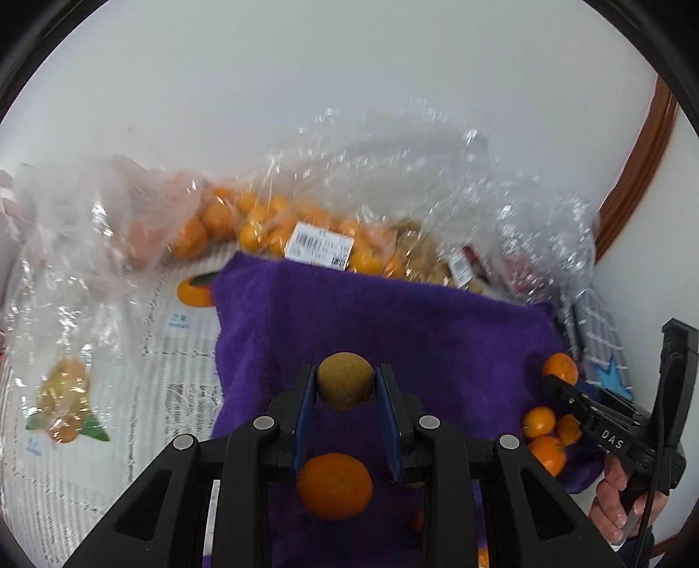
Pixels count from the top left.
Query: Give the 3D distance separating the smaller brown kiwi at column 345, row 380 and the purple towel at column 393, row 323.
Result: 12.5 cm.
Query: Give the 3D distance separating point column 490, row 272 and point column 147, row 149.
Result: 42.7 cm.
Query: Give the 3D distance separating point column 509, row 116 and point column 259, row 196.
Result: 34.5 cm.
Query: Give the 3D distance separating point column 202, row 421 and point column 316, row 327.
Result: 10.6 cm.
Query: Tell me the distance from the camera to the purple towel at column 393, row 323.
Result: 22.8 cm.
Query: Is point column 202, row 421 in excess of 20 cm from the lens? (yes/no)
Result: No.
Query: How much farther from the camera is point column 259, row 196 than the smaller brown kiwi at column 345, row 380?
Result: 12.6 cm.
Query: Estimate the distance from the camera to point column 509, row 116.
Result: 25.3 cm.
